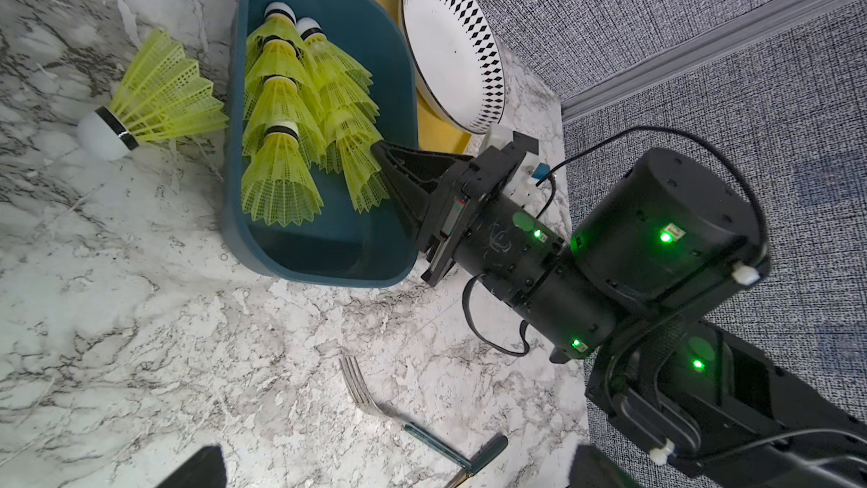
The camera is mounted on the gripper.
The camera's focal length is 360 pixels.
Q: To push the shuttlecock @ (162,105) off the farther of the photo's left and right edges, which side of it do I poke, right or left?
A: left
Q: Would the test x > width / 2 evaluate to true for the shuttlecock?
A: no
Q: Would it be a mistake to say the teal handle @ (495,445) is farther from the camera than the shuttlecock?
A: no
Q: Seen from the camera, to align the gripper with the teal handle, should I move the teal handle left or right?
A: left
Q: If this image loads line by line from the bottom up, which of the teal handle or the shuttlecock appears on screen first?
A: the teal handle
